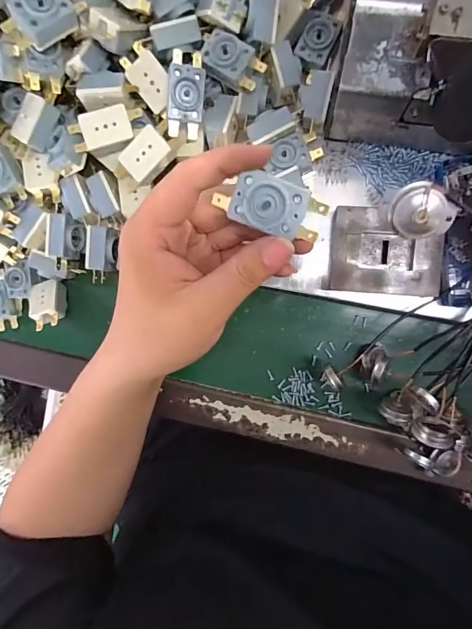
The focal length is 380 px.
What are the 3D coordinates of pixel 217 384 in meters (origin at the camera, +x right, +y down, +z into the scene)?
(-0.018, 0.067, 0.363)

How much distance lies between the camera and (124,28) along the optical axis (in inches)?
11.04

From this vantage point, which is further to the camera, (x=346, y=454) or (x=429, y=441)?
(x=346, y=454)

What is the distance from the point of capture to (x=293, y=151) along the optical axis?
302 mm

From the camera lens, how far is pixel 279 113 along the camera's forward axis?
11.79 inches

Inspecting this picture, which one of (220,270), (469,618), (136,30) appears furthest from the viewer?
(136,30)

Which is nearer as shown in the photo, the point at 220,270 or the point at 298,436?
the point at 220,270

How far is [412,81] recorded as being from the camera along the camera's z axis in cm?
23.2

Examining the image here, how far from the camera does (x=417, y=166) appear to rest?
305 millimetres

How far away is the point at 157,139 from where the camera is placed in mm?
295

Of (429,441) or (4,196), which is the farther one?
(4,196)

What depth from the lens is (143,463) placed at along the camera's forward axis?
16.16 inches

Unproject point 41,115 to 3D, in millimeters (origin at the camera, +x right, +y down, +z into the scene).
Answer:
(-154, -158, 303)

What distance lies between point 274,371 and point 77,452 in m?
0.17

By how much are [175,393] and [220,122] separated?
238mm

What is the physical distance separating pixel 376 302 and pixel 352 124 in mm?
145

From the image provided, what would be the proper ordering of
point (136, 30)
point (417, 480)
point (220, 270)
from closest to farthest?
point (220, 270) → point (136, 30) → point (417, 480)

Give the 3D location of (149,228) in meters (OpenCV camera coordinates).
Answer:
(-0.044, -0.043, 0.194)

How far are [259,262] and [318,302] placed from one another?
0.529 ft

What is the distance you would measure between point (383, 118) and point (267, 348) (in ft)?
0.66

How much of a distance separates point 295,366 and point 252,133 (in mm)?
199

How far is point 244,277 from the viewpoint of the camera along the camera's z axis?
0.20 metres

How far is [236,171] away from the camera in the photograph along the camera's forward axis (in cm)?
18.4
